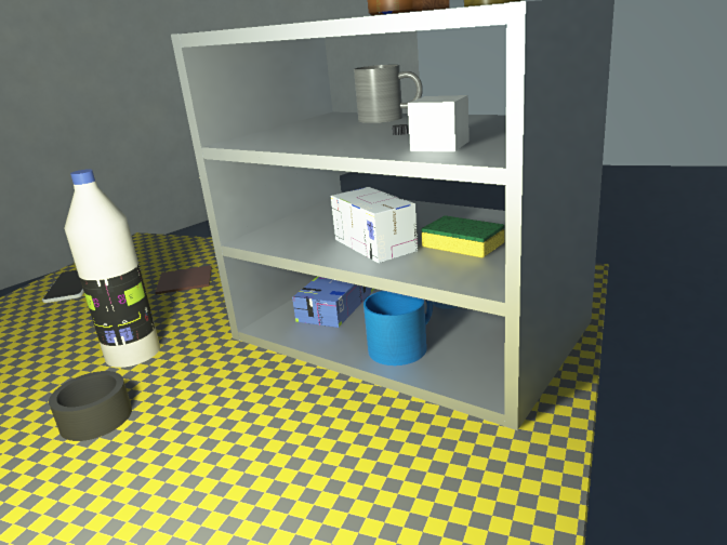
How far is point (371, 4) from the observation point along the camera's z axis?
0.846 m

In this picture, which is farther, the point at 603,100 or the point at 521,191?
the point at 603,100

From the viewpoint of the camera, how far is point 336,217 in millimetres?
885

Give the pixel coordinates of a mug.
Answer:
(382, 92)

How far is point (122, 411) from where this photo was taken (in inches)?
32.02

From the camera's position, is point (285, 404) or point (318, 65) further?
point (318, 65)

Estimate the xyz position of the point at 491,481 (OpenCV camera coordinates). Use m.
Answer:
(0.143, 0.233, 0.650)

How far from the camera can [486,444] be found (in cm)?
70.6

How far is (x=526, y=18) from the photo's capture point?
541 mm

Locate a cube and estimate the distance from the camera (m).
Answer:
(438, 123), 0.696 m

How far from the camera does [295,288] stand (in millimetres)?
1099

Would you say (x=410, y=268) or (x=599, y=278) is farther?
(x=599, y=278)

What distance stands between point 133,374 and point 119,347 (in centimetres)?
5.0

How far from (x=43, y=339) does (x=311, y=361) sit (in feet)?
1.722

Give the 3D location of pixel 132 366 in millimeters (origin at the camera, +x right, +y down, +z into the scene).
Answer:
(-374, 152, 957)

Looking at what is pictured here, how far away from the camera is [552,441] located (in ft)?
2.296

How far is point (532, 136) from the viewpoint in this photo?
604mm

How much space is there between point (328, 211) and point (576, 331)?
0.467 metres

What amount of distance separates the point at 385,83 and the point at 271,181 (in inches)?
9.90

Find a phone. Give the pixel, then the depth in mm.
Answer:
(65,288), 1271 mm
